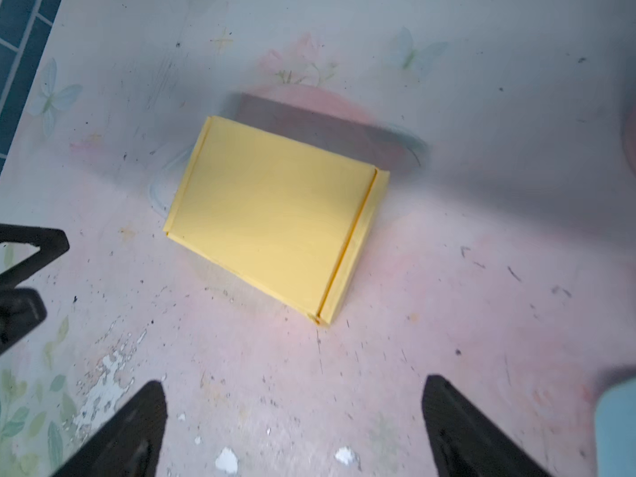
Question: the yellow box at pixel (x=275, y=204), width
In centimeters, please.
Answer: Best guess: 10.3 cm.

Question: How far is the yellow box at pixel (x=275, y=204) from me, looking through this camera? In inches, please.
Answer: I'd say 8.7 in.

